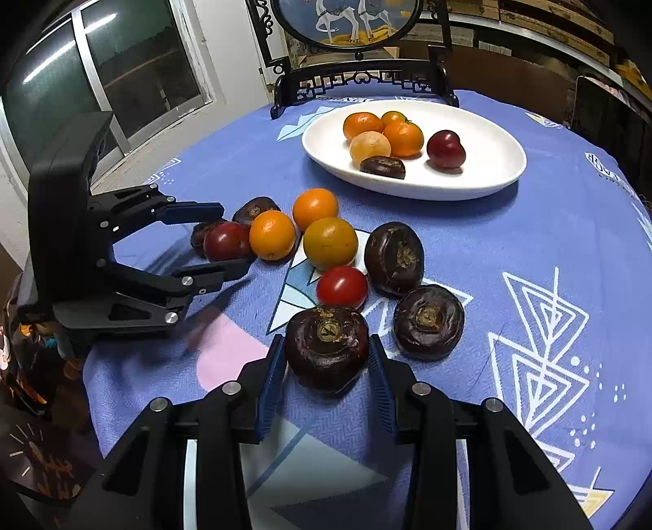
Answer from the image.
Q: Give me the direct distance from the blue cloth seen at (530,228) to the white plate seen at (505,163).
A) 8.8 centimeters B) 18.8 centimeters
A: A
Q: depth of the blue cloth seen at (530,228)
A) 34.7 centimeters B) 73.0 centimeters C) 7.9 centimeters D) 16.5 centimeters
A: D
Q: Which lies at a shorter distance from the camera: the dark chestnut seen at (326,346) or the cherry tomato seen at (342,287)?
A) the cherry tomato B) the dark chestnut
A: B
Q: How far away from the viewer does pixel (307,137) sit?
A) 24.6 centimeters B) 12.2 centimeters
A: A
